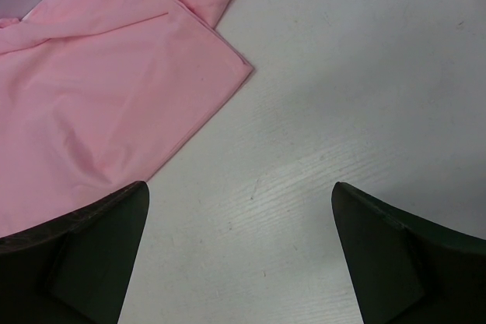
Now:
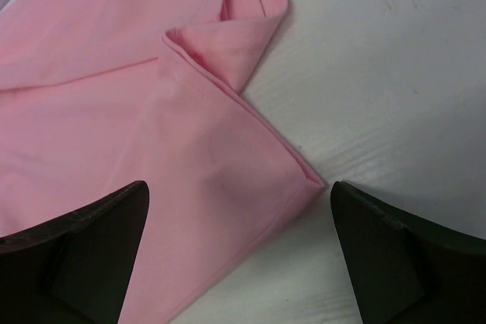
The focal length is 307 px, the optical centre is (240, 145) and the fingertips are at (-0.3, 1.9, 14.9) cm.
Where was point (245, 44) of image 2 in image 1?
[216, 0]
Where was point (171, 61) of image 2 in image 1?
[176, 10]
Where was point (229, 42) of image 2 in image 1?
out of view
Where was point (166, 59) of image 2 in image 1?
[173, 10]
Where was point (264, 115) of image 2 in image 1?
[226, 39]
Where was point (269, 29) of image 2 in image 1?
out of view
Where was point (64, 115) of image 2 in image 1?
[103, 52]
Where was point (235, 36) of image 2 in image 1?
out of view
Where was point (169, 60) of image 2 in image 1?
[175, 10]
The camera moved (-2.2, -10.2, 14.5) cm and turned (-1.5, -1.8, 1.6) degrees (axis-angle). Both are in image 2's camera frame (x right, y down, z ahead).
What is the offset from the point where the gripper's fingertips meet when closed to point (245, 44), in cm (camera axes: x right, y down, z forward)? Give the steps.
In image 1: (216, 0)
Lens distortion: small
Without the rotation = (216, 0) rotated by (1.5, 1.8, -1.6) degrees = (221, -9)
Parallax in y = -9 - 44 = -53 px
Pixels from centre = -9 - 145 = -154 px
Depth = (focal length * move down - pixels from centre * move ahead) / parallax = (307 * (-10.2) - (-154) * 14.5) / (-53) = (-3131.4 - (-2233)) / (-53) = -898.4 / (-53) = 17.0 cm
Right of the camera = (x - centre x) * depth / focal length = (245 - 240) * 17.0 / 307 = 0.3 cm
Down from the camera = (y - centre y) * depth / focal length = (44 - 145) * 17.0 / 307 = -5.6 cm
Offset = (right, down, depth) - fingertips = (0.3, -5.6, 17.0) - (-0.3, 1.9, 14.9) = (0.6, -7.5, 2.1) cm
Would the fingertips close on that exact spot? no
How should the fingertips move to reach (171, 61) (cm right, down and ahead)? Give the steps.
In image 1: (176, 10)
Lens distortion: small
Without the rotation = (176, 10) rotated by (1.5, 1.8, -1.6) degrees = (181, 3)
Parallax in y = 3 - 61 = -58 px
Pixels from centre = 3 - 145 = -142 px
Depth = (focal length * move down - pixels from centre * move ahead) / parallax = (307 * (-10.2) - (-142) * 14.5) / (-58) = (-3131.4 - (-2059)) / (-58) = -1072.4 / (-58) = 18.5 cm
Right of the camera = (x - centre x) * depth / focal length = (171 - 240) * 18.5 / 307 = -4.2 cm
Down from the camera = (y - centre y) * depth / focal length = (61 - 145) * 18.5 / 307 = -5.1 cm
Offset = (right, down, depth) - fingertips = (-4.2, -5.1, 18.5) - (-0.3, 1.9, 14.9) = (-3.9, -7.0, 3.6) cm
Would the fingertips close on that exact spot? no
